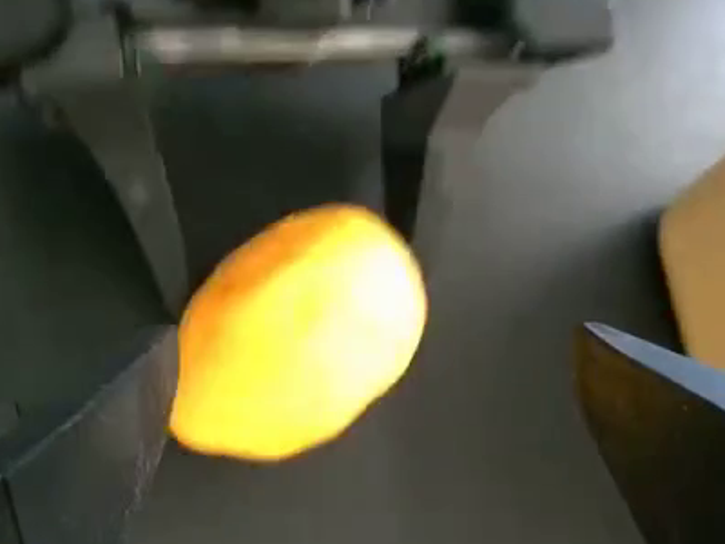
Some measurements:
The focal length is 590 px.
Question: What is the distance that the fingertips are from the yellow fruit in cm? Just the number.
Answer: 4.1

